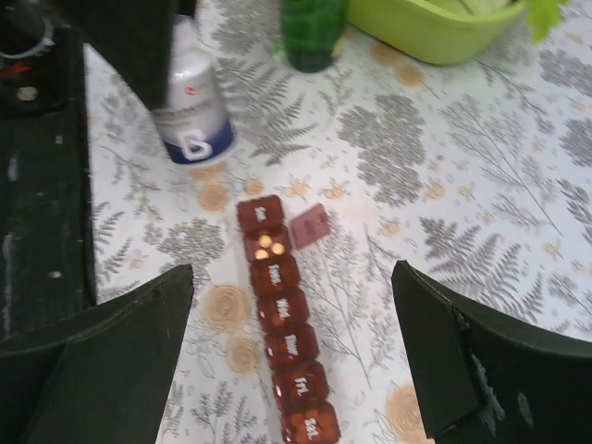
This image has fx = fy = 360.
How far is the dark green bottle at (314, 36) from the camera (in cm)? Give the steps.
Physical size ≈ 5.9 cm
Opposite edges: (282, 36), (339, 36)
Size in pixels = 339 - 282 = 57 px
Distance from the camera = focal length · physical size / size in pixels = 360 · 5.9 / 57 = 37.3 cm
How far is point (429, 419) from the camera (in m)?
0.109
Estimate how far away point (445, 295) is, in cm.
10.6
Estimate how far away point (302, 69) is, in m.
0.397
